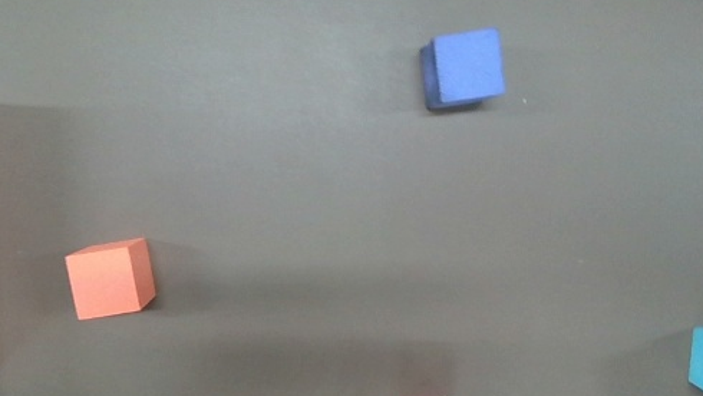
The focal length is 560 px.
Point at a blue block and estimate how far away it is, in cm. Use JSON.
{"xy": [461, 65], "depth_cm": 49.6}
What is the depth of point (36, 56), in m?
0.55
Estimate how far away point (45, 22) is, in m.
0.54
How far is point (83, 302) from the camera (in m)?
0.52
